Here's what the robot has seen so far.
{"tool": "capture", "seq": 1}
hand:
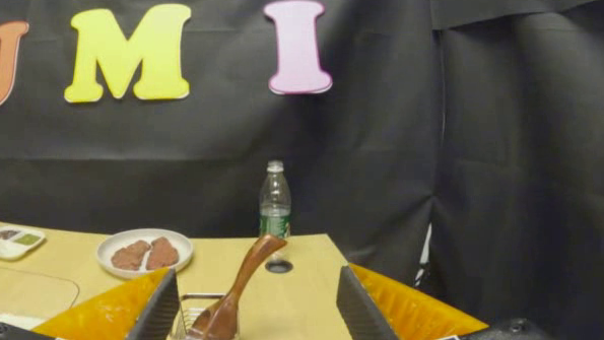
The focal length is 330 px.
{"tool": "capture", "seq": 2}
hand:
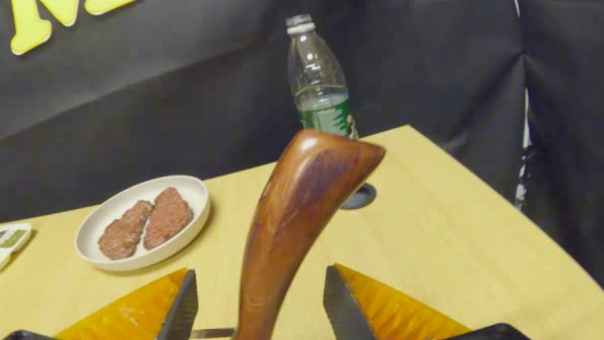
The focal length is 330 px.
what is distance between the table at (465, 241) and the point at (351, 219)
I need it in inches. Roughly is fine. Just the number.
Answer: 5
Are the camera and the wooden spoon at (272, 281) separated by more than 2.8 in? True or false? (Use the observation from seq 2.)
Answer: true
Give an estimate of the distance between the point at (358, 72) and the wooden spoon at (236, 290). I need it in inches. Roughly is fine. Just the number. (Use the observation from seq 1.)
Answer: 30
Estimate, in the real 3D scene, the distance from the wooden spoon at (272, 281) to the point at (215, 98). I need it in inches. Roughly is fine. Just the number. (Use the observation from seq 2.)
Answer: 21
